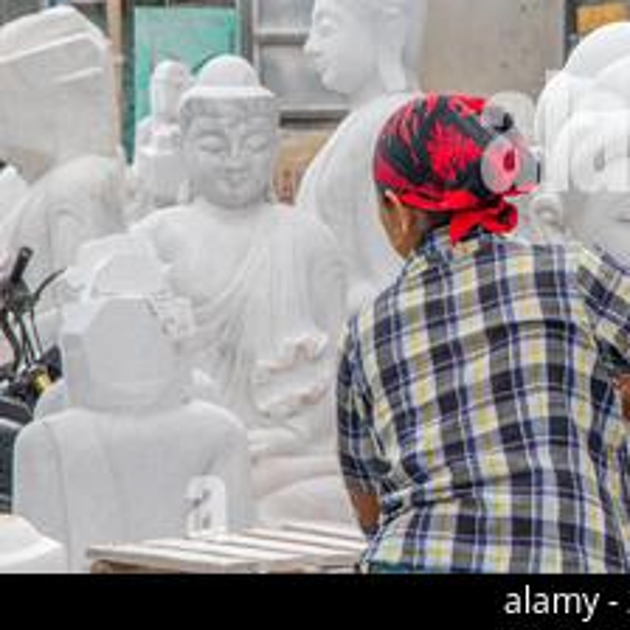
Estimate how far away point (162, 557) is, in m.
6.55
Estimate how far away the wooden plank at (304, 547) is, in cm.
660.5
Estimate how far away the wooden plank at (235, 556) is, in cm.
657.6
